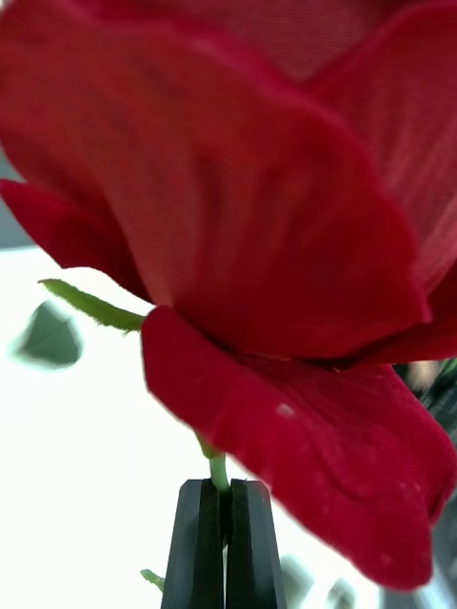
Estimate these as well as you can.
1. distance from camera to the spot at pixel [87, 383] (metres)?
0.469 metres.
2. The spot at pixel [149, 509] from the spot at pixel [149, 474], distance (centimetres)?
3.9 centimetres.
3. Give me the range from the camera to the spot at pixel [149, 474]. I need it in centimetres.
43.7 centimetres.
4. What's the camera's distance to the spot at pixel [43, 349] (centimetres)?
44.5 centimetres.
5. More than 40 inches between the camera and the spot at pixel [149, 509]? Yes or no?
No.
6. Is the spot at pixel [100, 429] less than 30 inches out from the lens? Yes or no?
Yes.
